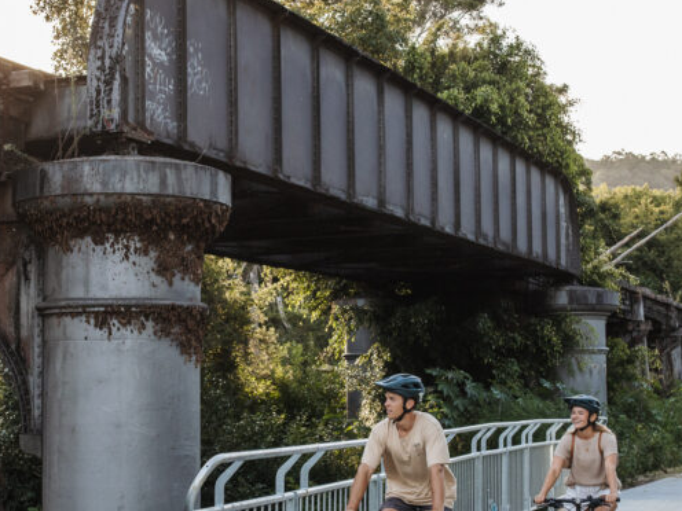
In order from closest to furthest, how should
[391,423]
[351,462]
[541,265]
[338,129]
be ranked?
[391,423], [338,129], [351,462], [541,265]

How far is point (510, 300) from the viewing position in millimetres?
25839

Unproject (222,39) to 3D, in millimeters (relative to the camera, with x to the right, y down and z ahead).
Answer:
(-1195, -2166, 12348)

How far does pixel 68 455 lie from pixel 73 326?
1068 mm

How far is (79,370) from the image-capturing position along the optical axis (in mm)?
9955

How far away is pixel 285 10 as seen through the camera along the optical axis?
13.8 metres

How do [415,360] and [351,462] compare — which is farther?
[415,360]

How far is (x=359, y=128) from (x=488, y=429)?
415 centimetres

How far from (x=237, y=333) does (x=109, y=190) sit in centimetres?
1532

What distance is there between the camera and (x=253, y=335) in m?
25.8

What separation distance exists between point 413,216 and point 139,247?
23.8 feet

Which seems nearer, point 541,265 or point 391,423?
point 391,423

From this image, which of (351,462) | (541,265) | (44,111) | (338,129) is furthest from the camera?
(541,265)

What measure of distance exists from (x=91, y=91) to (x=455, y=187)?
918 cm

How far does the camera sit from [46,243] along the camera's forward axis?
1056cm

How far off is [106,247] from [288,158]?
4.01 meters

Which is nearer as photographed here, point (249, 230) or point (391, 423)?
point (391, 423)

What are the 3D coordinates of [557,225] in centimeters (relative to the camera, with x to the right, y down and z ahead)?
(430, -58, 2433)

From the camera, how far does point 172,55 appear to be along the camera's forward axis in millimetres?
11344

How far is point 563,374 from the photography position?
25.6 meters

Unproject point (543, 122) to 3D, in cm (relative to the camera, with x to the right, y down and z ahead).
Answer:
(532, -346, 3226)

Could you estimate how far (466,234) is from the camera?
62.1 feet

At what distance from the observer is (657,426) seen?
88.1ft
